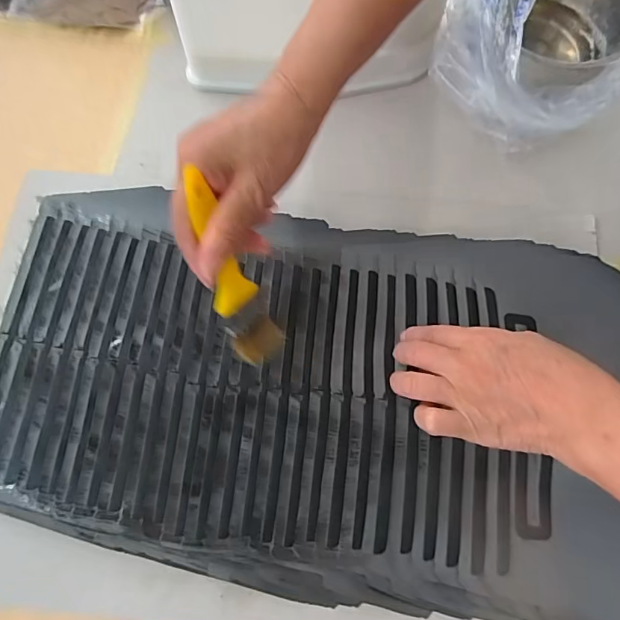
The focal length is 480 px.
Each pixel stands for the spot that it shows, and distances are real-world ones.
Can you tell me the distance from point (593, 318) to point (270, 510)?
1.018ft

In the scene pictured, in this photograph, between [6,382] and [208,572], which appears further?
[6,382]

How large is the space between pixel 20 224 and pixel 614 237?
1.793 ft

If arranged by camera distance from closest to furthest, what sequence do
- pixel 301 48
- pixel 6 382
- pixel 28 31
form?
1. pixel 301 48
2. pixel 6 382
3. pixel 28 31

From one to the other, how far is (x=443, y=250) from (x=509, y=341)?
0.135 meters

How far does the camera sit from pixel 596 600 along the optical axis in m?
0.345

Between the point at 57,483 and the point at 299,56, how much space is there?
13.79 inches

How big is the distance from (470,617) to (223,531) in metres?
0.187

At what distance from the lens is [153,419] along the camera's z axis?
0.378 metres

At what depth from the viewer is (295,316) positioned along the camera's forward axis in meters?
0.416

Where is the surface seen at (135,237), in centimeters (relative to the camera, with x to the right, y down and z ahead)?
(-16.0, -6.7, 43.9)

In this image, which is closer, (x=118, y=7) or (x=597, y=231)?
(x=597, y=231)

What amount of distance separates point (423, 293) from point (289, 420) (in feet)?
0.536

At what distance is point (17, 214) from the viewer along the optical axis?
443mm

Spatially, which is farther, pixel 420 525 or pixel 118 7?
pixel 118 7

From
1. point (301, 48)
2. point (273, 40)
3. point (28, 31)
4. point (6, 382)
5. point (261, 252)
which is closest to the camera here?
point (301, 48)

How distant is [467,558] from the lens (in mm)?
354

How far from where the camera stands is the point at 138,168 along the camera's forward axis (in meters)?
0.465

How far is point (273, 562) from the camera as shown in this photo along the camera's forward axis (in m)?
0.348

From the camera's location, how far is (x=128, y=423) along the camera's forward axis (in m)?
0.377

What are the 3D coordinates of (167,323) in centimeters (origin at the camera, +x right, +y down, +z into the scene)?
(-12.0, 1.1, 40.4)

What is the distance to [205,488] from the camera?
0.365 meters

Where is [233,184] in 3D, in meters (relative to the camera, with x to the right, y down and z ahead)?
(-0.047, -0.077, 0.292)
